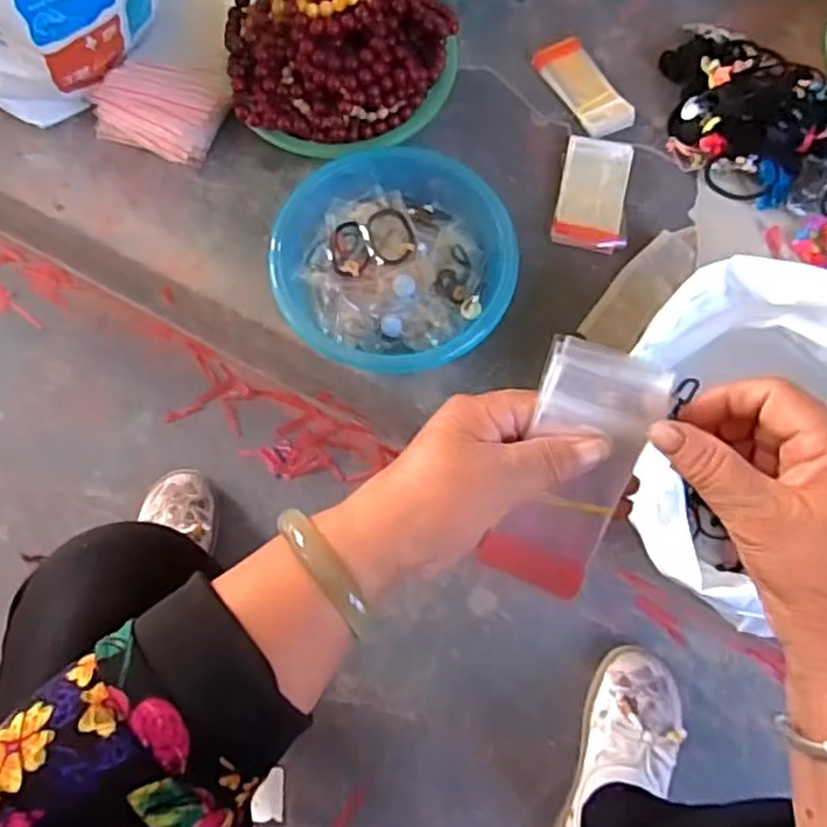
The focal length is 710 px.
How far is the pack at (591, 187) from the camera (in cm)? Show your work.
Edges: (603, 139), (586, 250)
Actual span ≈ 11.6 cm
Span in pixels = sqrt((603 - 586)^2 + (250 - 139)^2) = 112 px
Distance from the camera = focal length * actual span / span in pixels = 710 * 11.6 / 112 = 73.5 cm
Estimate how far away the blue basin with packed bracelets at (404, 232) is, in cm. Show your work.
Edges: (266, 261), (519, 261)
Actual span ≈ 24.7 cm
Span in pixels = 519 - 266 = 253 px
Distance from the camera = focal length * actual span / span in pixels = 710 * 24.7 / 253 = 69.3 cm
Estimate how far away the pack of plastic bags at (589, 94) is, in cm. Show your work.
Edges: (548, 46), (619, 132)
Actual span ≈ 12.2 cm
Span in pixels = sqrt((619 - 548)^2 + (132 - 46)^2) = 112 px
Distance from the camera = focal length * actual span / span in pixels = 710 * 12.2 / 112 = 77.3 cm
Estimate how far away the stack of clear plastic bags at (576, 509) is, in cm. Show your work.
Edges: (619, 352), (534, 586)
Actual span ≈ 12.1 cm
Span in pixels = sqrt((619 - 534)^2 + (586 - 352)^2) = 249 px
Distance from the camera = focal length * actual span / span in pixels = 710 * 12.1 / 249 = 34.5 cm
